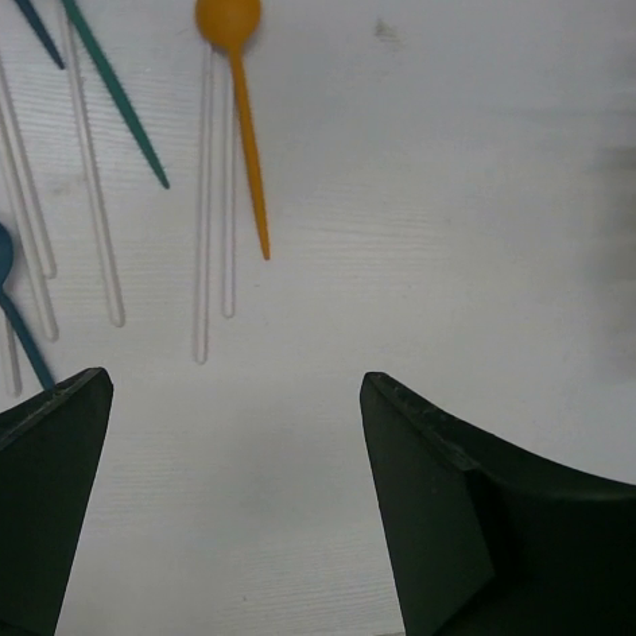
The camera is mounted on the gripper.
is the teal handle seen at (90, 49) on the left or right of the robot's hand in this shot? Left
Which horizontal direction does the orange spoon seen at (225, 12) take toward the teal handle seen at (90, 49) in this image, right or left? Left
